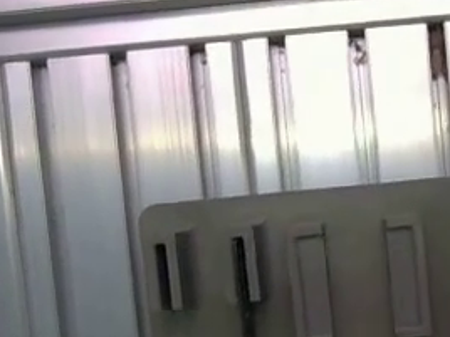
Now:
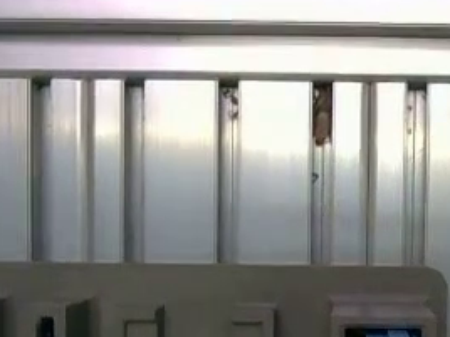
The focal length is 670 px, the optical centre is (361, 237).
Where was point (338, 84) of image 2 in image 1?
[448, 24]
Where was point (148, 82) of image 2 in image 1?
[288, 39]
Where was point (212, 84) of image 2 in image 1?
[342, 34]
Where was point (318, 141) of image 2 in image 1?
[434, 75]
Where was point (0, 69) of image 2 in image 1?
[164, 40]
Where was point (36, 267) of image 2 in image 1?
[213, 202]
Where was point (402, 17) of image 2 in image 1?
out of view
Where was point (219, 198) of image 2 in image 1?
[357, 131]
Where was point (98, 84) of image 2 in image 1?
[245, 45]
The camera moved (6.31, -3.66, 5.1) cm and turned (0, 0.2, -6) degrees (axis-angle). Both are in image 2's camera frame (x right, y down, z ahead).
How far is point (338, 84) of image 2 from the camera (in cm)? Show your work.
Match in image 1: (448, 24)
Lens distortion: small
Corrected for the turn = (448, 24) rotated by (0, -0.2, 6) degrees = (467, 34)
Parallax in x = 467 - 338 = 129 px
Pixels from centre = 467 - 361 = 106 px
Depth = (focal length · move right - pixels from centre · move ahead) / parallax = (670 · 6.31 - 106 · 5.1) / 129 = (4227.7 - 540.6) / 129 = 3687.1 / 129 = 28.6 cm
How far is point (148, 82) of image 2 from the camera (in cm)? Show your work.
Match in image 1: (288, 39)
Lens distortion: small
Corrected for the turn = (288, 39) rotated by (0, -0.2, 6) degrees = (307, 32)
Parallax in x = 307 - 148 = 159 px
Pixels from centre = 307 - 361 = -54 px
Depth = (focal length · move right - pixels from centre · move ahead) / parallax = (670 · 6.31 - (-54) · 5.1) / 159 = (4227.7 - (-275.4)) / 159 = 4503.1 / 159 = 28.3 cm
